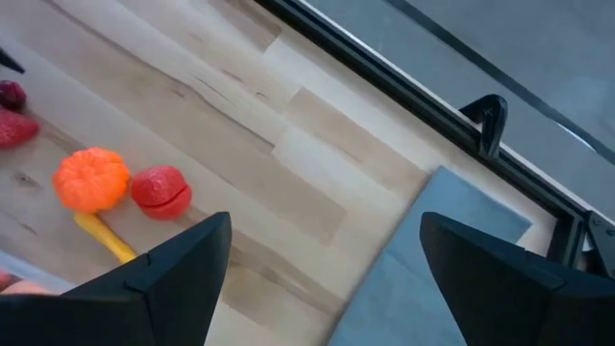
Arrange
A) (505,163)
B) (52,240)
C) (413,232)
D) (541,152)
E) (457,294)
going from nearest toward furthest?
(457,294)
(52,240)
(413,232)
(505,163)
(541,152)

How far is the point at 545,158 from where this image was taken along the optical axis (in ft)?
4.860

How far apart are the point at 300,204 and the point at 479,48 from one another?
1.659 meters

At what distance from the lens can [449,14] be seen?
1.581m

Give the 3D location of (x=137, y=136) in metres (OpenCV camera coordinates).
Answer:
(-0.156, -0.033, 0.287)

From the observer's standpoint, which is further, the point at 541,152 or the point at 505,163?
the point at 541,152

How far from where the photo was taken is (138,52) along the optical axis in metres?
0.306

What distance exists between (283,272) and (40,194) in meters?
0.214

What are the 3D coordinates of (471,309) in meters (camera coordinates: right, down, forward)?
(0.043, 0.036, 0.083)

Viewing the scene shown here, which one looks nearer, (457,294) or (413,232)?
(457,294)

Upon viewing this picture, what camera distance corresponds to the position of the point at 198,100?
0.309 m

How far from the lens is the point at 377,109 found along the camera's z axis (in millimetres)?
353

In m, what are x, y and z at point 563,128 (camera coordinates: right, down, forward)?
(1.273, -0.223, 1.555)

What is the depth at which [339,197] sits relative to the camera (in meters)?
0.319

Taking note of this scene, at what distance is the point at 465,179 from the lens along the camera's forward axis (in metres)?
0.358

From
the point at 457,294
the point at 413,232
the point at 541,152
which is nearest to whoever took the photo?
the point at 457,294

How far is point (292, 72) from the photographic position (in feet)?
1.116

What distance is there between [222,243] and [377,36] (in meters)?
1.528

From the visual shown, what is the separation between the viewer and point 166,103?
0.987 ft

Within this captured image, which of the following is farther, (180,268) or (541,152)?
(541,152)

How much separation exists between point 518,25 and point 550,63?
0.260m

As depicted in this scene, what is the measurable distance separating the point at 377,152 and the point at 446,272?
255mm

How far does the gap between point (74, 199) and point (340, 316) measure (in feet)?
0.788
